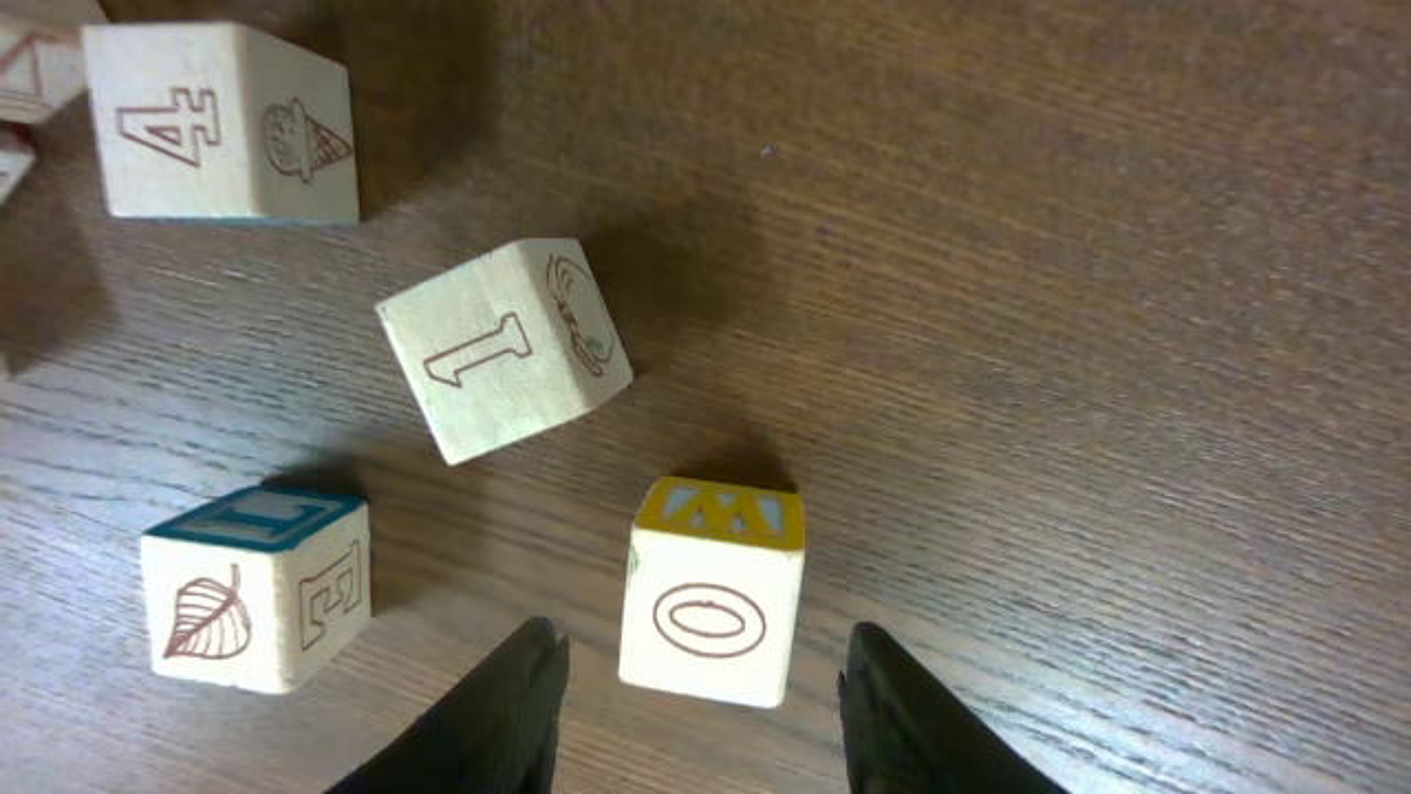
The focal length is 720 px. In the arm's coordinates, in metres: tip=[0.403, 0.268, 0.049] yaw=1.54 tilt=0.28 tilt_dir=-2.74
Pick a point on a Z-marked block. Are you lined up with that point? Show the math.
Z-marked block: pixel (256, 576)
Where the gripper would land: (717, 575)
Gap right in the picture ≈ -0.087 m
Gap up in the picture ≈ -0.007 m
Picture right, in the arm's axes = (cos(yaw), sin(yaw)) = (cos(1.54), sin(1.54)) = (0.031, 1.000)
Picture up, in the arm's axes = (-sin(yaw), cos(yaw)) = (-1.000, 0.031)
Move = gap right × picture right + gap up × picture up = -0.087 × (0.031, 1.000) + (-0.007) × (-1.000, 0.031) = (0.004, -0.087) m
New position = tip + move = (0.403, 0.268) + (0.004, -0.087) = (0.407, 0.181) m
Distance to move = √(0.004² + (-0.087)²) = 0.087 m
Lined up (within 0.02 m)? 0.087 ≥ 0.02, so no
